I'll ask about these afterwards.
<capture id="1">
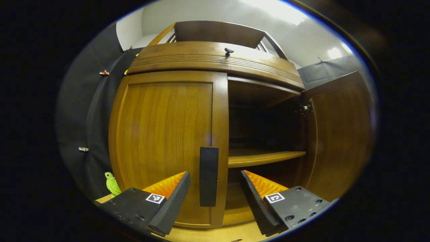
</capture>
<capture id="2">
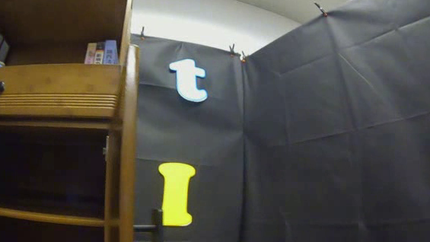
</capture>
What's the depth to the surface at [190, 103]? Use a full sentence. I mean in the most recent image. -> From where the picture was taken, the surface at [190, 103] is about 1172 millimetres away.
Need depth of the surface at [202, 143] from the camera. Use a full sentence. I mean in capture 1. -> The distance from the camera to the surface at [202, 143] is 195 millimetres.
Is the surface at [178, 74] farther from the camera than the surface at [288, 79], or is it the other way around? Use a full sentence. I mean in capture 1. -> When the surface at [178, 74] and the surface at [288, 79] are compared by camera distance, the farther is the surface at [288, 79].
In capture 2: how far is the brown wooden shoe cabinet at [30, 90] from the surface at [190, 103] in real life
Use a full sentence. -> The surface at [190, 103] and the brown wooden shoe cabinet at [30, 90] are 806 millimetres apart.
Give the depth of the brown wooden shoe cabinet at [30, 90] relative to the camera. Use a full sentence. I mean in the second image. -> The camera sees the brown wooden shoe cabinet at [30, 90] at a depth of 416 millimetres.
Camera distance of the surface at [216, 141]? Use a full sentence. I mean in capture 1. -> The camera sees the surface at [216, 141] at a depth of 198 millimetres.
